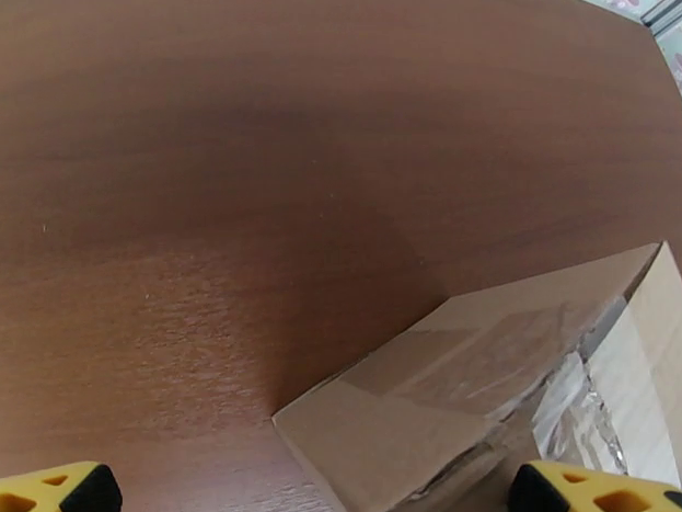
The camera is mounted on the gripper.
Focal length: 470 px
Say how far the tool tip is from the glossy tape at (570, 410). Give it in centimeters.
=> around 6.1 centimeters
